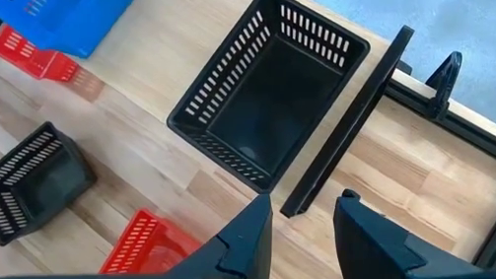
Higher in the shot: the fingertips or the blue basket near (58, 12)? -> The blue basket near (58, 12)
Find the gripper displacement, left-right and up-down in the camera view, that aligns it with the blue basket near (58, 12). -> Left by 267 millimeters, up by 80 millimeters
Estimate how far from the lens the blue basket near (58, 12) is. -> Approximately 376 millimeters
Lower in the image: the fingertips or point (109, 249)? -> Point (109, 249)
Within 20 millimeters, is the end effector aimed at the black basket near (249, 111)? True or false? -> False
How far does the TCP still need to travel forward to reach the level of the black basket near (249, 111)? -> Approximately 221 millimeters
